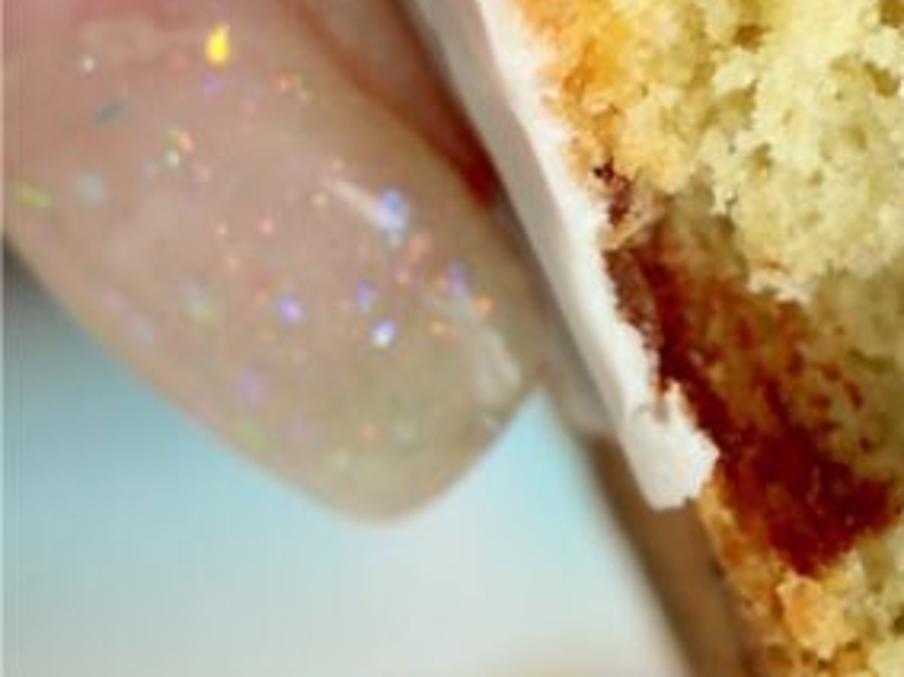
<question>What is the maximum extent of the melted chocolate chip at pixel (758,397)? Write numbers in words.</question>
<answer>One centimetre.</answer>
